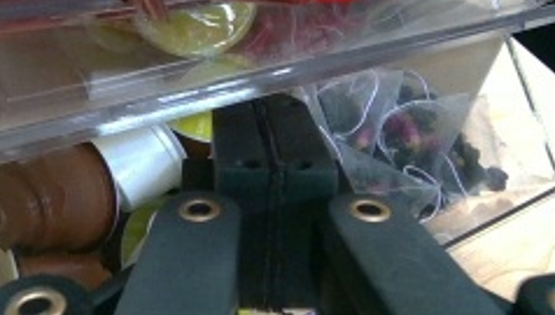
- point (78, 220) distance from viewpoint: 6.9 in
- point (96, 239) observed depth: 7.2 in
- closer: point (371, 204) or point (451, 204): Point (371, 204)
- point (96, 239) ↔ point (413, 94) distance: 7.1 in
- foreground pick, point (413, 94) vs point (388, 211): Point (388, 211)
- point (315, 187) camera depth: 3.6 in
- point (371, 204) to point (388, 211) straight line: 0.1 in
